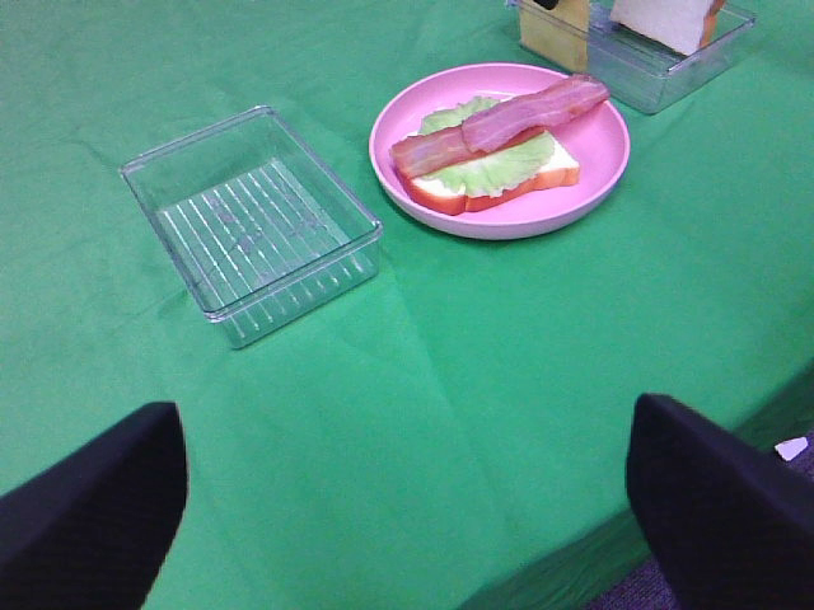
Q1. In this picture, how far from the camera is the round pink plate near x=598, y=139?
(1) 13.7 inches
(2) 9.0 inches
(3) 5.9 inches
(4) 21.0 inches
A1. (4) 21.0 inches

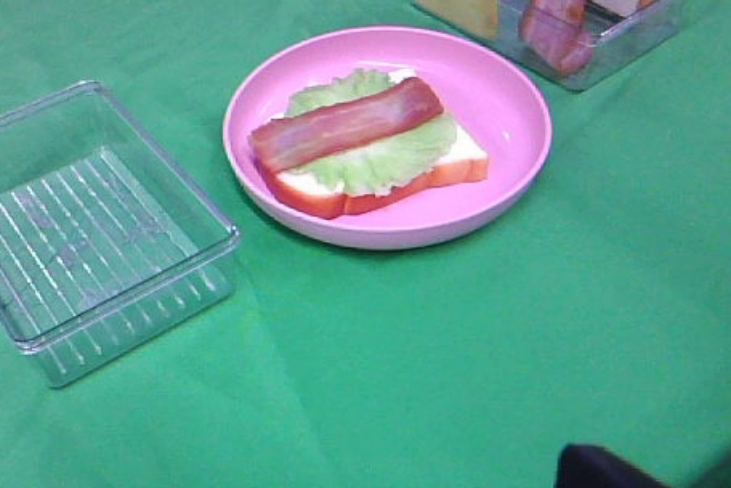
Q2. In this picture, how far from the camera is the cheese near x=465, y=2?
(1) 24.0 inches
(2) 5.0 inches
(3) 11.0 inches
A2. (1) 24.0 inches

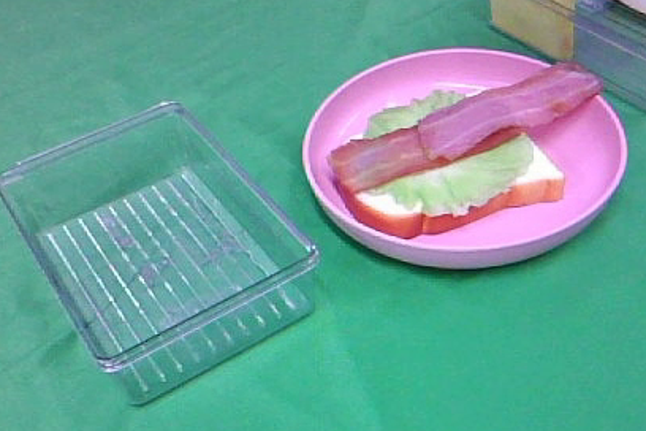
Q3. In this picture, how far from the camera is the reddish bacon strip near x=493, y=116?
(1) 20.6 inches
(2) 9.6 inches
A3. (1) 20.6 inches

